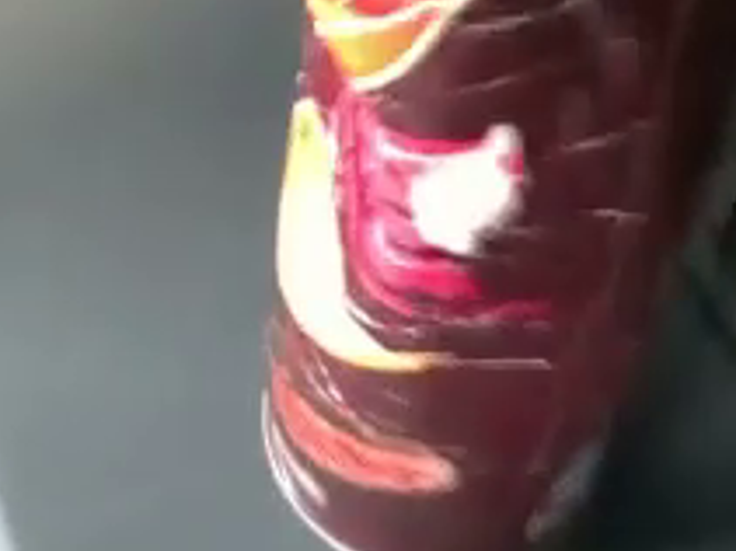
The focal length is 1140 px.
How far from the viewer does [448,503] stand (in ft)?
0.607

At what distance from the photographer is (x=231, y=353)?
0.831ft

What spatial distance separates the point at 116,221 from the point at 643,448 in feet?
0.425

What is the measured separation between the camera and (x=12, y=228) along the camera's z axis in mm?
271

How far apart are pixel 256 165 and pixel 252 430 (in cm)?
7.0

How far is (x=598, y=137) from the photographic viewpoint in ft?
0.386

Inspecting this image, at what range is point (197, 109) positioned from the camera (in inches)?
11.39

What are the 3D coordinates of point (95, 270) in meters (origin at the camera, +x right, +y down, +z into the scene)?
(-0.066, -0.001, 0.266)

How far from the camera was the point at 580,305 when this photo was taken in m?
0.142

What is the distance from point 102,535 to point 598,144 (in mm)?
153

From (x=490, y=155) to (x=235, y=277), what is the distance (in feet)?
0.495

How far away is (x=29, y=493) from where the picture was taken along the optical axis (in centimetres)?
23.5

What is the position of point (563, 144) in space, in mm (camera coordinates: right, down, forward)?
(19, -13, 118)

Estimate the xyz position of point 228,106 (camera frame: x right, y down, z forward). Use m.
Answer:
(-0.037, -0.043, 0.289)

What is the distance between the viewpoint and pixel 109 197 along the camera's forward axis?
0.276 meters

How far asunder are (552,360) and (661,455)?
9.9 centimetres

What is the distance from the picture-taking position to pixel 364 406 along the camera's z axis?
0.166 metres

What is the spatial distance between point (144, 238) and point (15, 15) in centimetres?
8.6
